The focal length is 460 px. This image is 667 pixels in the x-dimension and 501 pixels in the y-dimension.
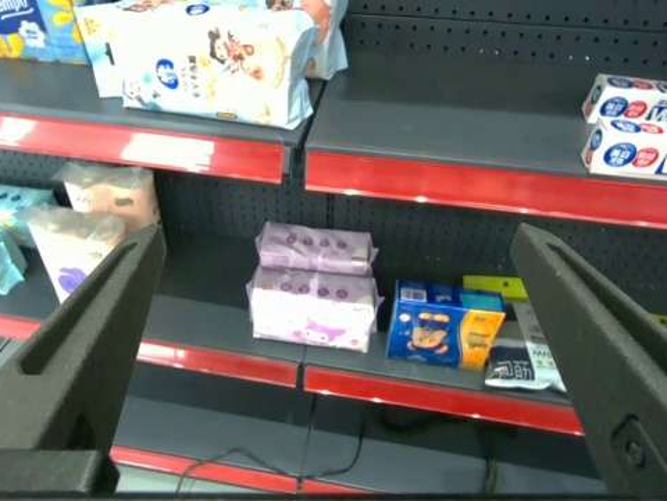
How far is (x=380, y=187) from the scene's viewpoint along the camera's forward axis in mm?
481

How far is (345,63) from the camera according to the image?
0.626m

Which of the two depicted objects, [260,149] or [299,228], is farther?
[299,228]

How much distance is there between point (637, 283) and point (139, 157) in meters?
0.938

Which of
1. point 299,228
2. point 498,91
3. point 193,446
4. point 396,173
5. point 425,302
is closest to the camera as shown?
point 396,173

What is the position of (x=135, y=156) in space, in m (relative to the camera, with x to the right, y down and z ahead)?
(-0.219, -0.103, 0.490)

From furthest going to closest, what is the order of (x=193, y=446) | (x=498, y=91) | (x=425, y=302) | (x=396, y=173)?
(x=193, y=446) > (x=425, y=302) > (x=498, y=91) > (x=396, y=173)

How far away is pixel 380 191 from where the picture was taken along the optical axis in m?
0.483

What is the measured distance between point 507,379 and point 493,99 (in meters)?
0.419

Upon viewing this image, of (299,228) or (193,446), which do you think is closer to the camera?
(299,228)

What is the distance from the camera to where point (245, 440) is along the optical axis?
97.8cm

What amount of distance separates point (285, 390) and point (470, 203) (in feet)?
2.492

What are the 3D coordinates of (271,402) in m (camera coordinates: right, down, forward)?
(-0.147, 0.359, 1.051)

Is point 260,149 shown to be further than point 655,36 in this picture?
No

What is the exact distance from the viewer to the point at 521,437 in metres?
1.064

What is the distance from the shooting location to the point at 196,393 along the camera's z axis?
1.047m

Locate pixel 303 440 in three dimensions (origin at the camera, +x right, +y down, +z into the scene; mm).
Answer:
(-68, 422, 995)

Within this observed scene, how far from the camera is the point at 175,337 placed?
74.8 cm

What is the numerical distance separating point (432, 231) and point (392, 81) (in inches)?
13.98

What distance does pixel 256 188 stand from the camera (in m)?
0.874

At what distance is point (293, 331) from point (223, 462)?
403 mm

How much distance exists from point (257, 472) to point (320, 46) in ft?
2.675

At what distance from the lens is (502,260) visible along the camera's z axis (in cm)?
92.0
